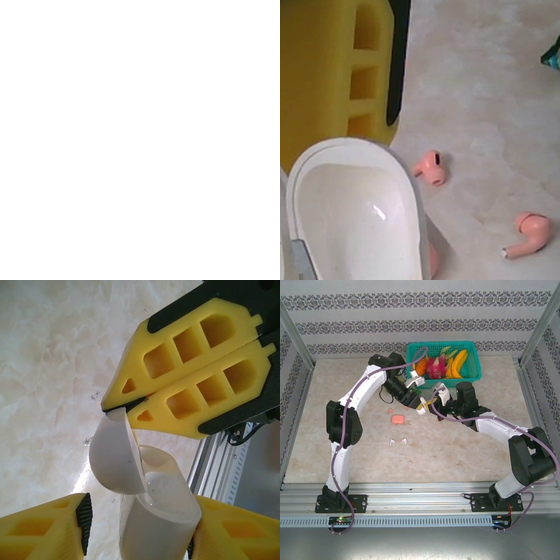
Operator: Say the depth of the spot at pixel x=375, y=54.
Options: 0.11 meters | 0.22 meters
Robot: 0.11 meters
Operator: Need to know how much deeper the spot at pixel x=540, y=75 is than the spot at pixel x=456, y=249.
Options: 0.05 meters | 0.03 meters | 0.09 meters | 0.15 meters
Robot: 0.09 meters
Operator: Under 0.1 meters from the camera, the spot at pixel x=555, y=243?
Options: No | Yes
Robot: No
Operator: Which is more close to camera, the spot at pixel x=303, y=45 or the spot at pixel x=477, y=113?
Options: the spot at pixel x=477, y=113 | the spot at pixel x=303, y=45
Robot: the spot at pixel x=303, y=45
